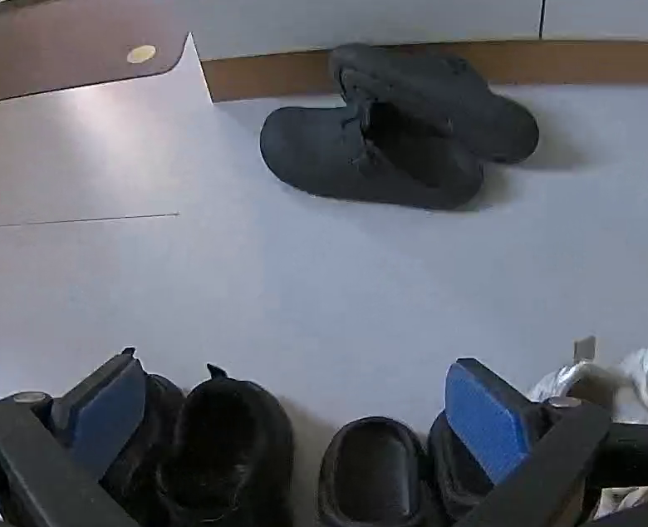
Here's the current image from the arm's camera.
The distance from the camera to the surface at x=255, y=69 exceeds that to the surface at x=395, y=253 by 14.3 cm.
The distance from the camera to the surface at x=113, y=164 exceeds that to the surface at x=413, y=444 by 34.2 cm.
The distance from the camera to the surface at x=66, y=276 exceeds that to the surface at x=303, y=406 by 14.0 cm.
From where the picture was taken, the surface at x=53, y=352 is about 69.5 cm away.
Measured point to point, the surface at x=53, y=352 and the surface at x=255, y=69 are 48.5 cm apart.
